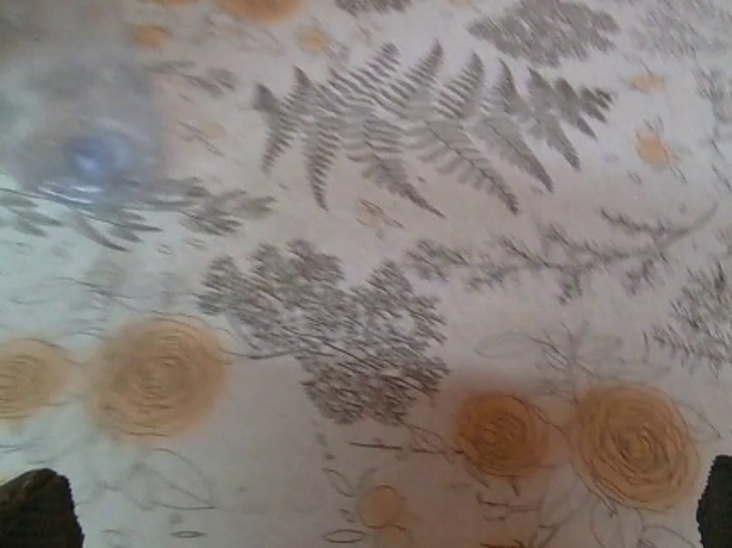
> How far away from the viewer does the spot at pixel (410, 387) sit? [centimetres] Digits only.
20.4
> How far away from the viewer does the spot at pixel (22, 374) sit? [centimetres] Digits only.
19.8
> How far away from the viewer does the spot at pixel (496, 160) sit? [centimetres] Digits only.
26.1
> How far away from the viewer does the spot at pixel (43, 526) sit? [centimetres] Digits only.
8.8
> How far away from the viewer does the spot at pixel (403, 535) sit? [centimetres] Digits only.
17.9
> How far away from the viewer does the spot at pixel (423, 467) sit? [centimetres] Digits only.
19.0
